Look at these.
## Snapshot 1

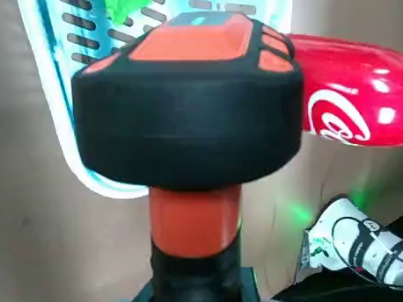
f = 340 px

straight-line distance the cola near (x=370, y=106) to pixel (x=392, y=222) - 123.6 cm
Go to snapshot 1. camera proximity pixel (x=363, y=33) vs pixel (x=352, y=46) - Pixel (x=352, y=46)
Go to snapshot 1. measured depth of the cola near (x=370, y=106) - 12.9 cm
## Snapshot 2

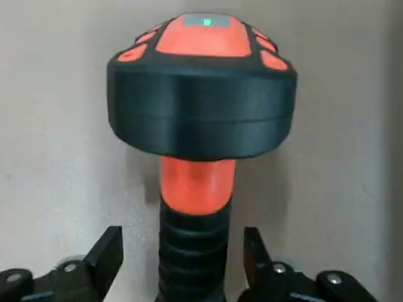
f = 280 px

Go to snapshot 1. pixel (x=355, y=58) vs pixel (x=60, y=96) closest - Pixel (x=355, y=58)
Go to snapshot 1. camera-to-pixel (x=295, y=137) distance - 8.7 cm
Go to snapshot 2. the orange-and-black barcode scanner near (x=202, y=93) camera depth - 8.6 cm
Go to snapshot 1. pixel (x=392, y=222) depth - 116.3 cm
